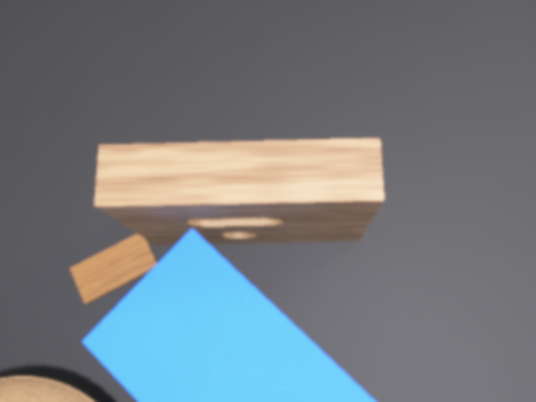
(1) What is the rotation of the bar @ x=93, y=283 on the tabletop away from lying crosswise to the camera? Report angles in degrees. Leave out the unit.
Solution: 27
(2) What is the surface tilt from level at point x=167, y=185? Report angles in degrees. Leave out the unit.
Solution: 0
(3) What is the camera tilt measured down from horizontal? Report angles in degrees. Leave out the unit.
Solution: 76
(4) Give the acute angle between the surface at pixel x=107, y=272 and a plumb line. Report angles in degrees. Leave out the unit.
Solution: 90
